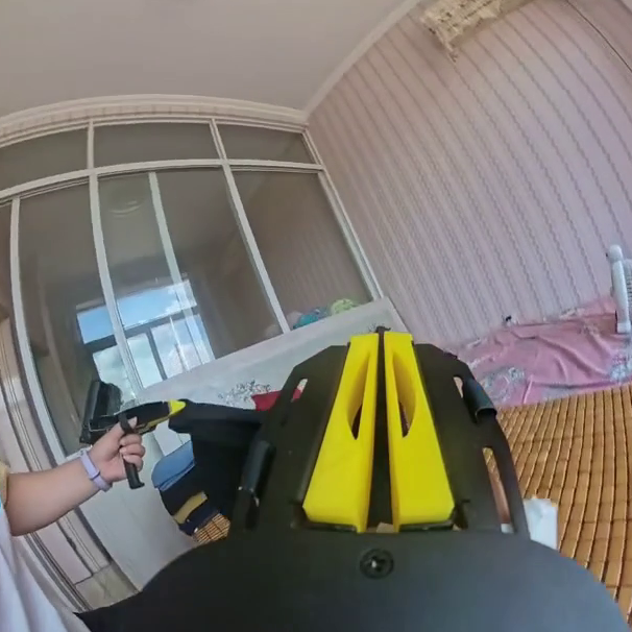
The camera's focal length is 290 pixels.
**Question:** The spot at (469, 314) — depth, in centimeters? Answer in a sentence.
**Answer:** Along the camera's viewing axis, the spot at (469, 314) is 223.1 centimeters out.

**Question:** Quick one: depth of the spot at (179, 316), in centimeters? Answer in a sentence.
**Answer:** The range from the camera to the spot at (179, 316) is 193.8 centimeters.

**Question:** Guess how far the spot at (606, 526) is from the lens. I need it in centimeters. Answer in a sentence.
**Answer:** From the lens, the spot at (606, 526) is about 26.4 centimeters away.

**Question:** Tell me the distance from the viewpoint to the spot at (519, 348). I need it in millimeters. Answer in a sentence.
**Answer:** Measured from the camera, the spot at (519, 348) is 1428 millimeters away.

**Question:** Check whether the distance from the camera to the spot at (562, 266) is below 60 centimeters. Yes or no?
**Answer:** no

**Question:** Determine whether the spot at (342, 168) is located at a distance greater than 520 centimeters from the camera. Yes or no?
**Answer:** no

